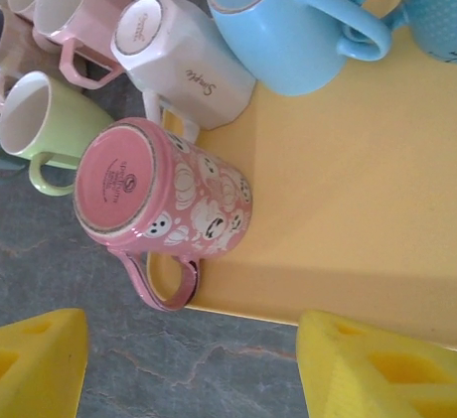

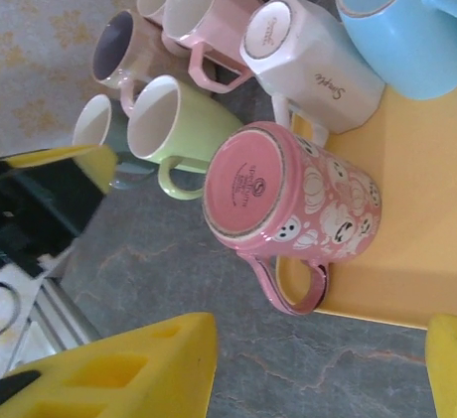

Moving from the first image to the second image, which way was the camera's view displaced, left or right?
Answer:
left
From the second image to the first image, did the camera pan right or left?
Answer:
right
